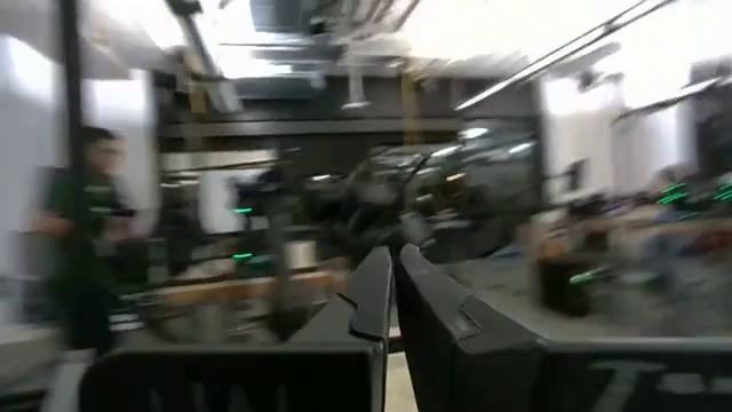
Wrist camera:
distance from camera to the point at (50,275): 256 centimeters
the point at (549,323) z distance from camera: 299 centimeters
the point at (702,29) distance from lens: 333 centimeters
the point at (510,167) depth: 479 centimeters
